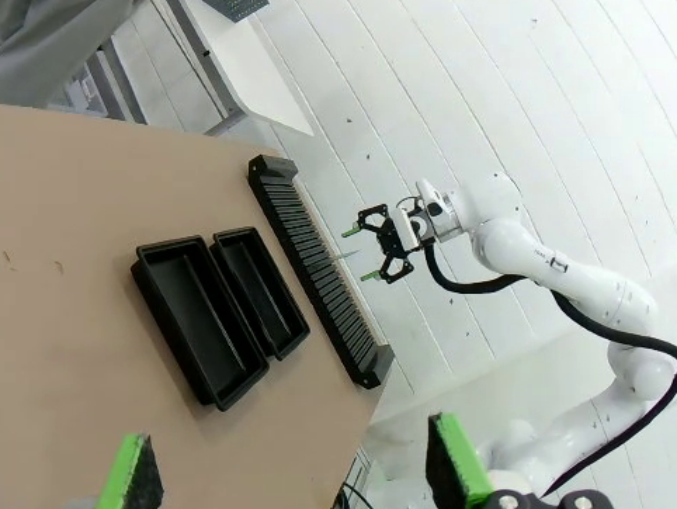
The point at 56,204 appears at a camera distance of 44.2 centimetres.
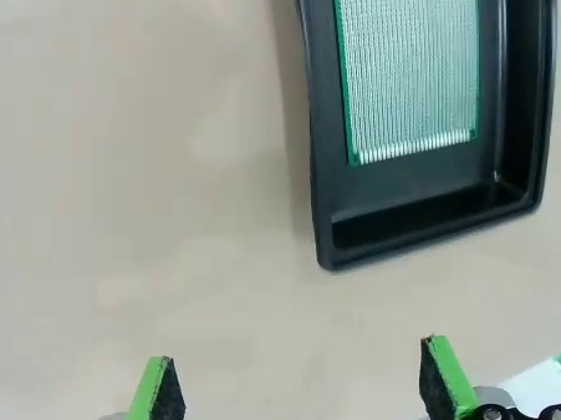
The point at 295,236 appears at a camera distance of 23.1 centimetres.
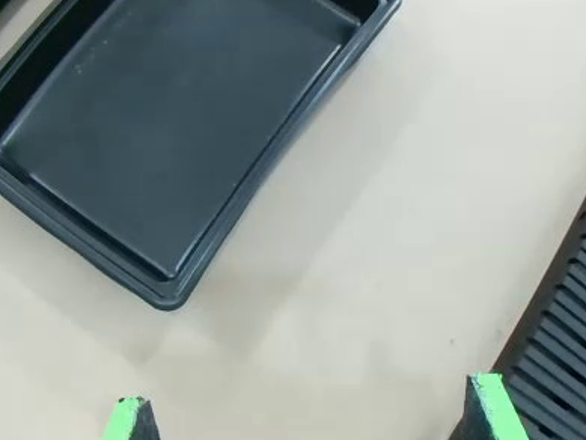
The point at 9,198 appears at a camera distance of 21.4 centimetres.
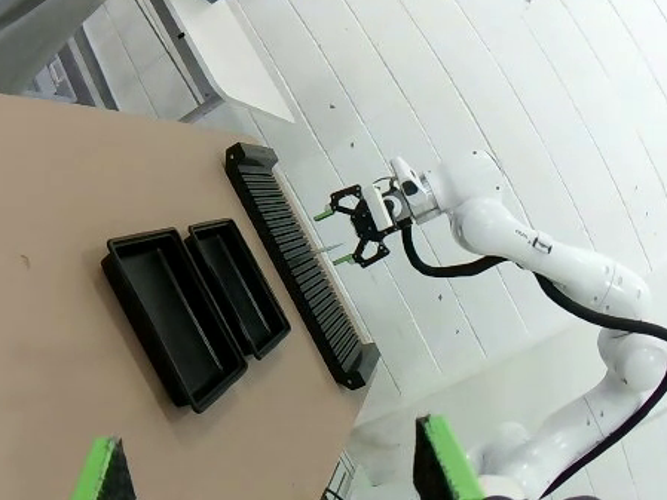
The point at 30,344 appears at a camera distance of 37.0 centimetres.
